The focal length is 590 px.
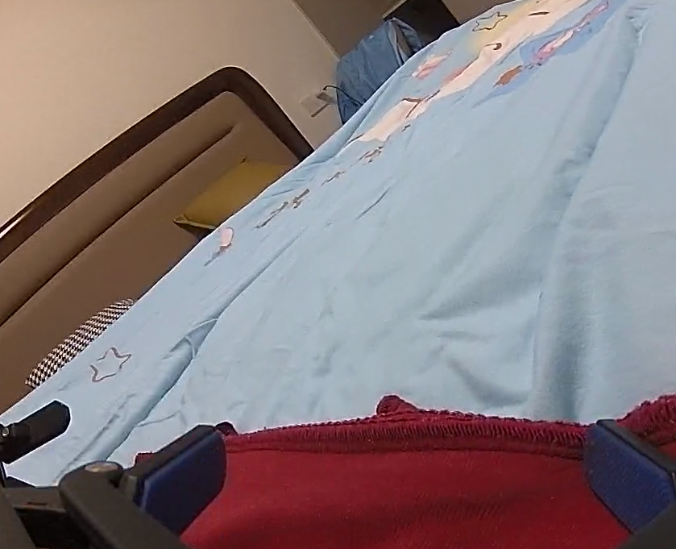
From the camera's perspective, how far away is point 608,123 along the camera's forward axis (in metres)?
0.30

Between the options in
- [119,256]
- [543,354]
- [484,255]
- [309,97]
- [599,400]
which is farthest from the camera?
[309,97]

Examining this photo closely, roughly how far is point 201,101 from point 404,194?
193.2 cm

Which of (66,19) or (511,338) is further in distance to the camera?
(66,19)

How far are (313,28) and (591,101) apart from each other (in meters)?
2.80

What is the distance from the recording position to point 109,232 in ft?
6.31

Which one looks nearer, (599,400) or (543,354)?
(599,400)

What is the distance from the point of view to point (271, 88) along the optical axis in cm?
269.0

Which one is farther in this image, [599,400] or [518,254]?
[518,254]

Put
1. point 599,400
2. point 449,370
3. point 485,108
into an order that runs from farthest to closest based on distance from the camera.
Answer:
point 485,108 → point 449,370 → point 599,400

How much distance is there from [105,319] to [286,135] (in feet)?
3.71

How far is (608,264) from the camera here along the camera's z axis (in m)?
0.20

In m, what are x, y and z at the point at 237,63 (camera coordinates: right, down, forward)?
(-0.479, -0.969, 2.614)

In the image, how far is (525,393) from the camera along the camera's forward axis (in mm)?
183

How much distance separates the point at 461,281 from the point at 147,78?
7.867ft

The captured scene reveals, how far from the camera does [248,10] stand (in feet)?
8.85

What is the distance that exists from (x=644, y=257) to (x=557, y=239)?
0.06 m

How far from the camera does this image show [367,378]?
11.16 inches

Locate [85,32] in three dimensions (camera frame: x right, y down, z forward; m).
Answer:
(-1.096, -1.020, 2.237)

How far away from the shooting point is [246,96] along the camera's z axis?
2343 mm

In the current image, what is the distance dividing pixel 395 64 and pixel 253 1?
0.80 metres

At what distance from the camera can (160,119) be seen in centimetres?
214.3

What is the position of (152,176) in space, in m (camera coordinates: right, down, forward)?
(-0.671, -0.351, 2.060)
